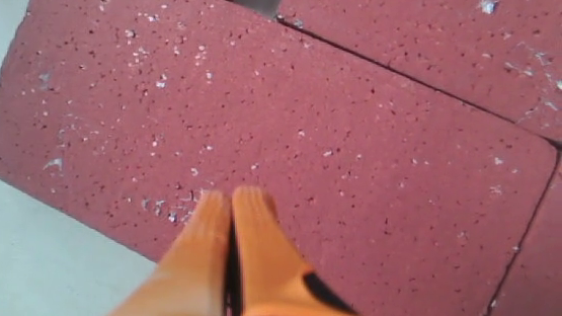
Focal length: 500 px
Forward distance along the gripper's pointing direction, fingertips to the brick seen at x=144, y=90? 113 mm.
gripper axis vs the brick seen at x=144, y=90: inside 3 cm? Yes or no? No.
